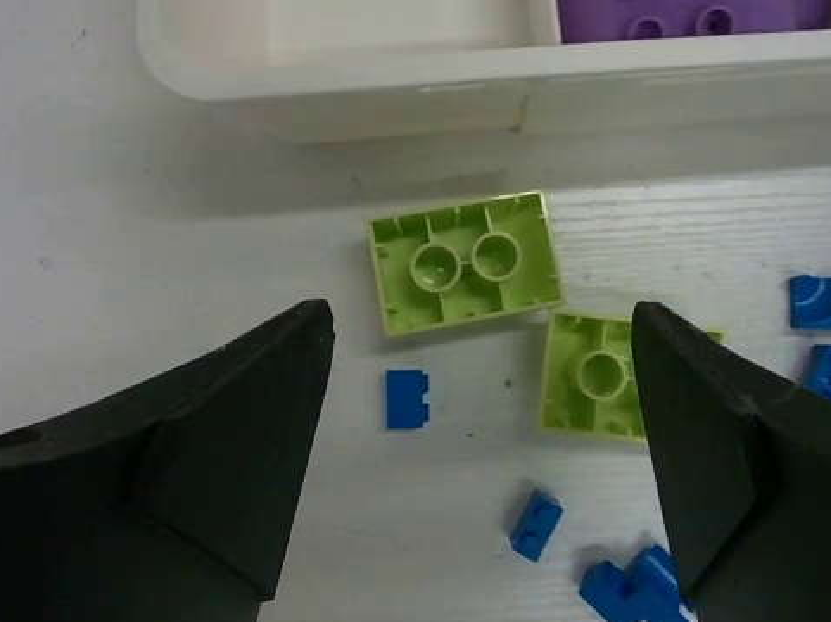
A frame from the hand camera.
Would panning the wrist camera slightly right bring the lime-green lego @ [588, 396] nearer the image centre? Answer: Yes.
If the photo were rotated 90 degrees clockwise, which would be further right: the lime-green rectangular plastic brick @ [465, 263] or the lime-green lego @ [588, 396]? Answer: The lime-green rectangular plastic brick.
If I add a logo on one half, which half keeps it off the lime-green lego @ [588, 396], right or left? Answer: Left.
